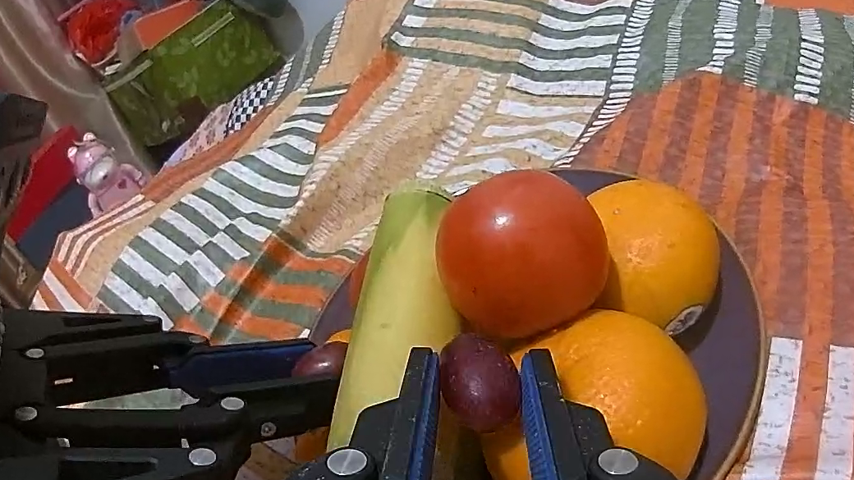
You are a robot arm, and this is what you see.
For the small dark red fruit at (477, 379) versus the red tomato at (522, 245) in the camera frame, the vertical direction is down.
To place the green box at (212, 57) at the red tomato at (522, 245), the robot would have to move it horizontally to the right in the image.
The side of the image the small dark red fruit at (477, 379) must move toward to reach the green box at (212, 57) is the left.
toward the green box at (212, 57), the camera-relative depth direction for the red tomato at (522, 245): farther
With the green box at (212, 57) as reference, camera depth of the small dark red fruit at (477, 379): closer.
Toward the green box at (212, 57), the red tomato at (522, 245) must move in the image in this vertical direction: up.
